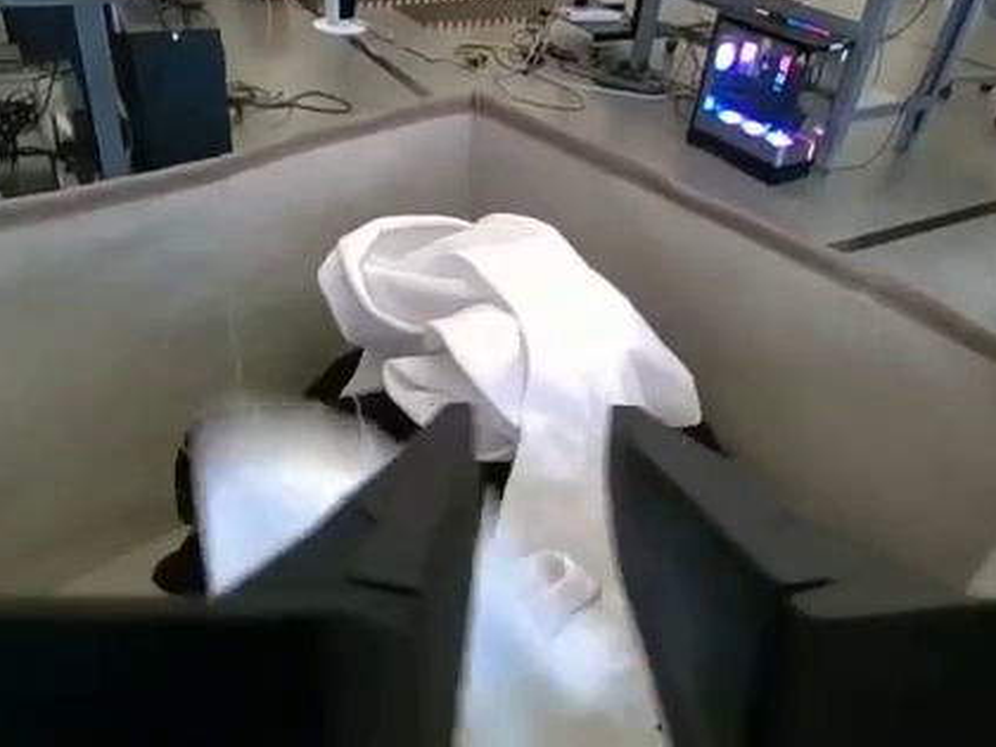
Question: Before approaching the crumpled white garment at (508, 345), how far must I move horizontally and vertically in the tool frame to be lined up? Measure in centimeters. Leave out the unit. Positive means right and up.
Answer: (0.1, -4.2)

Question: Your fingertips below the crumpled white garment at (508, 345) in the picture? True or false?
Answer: true

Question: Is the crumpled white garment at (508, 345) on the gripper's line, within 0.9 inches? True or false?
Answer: false

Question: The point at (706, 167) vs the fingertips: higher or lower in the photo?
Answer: higher

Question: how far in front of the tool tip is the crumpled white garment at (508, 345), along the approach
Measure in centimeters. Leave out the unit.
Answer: 14.4

